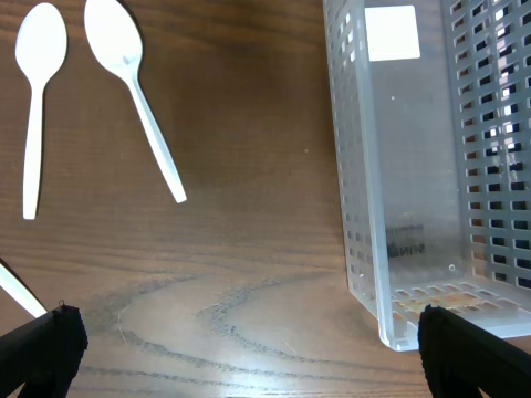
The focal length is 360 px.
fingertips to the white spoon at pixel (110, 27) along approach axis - 24.1 cm
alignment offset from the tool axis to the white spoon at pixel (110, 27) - 10.8 cm to the left, then 7.1 cm up
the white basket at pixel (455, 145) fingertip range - 28.6 cm
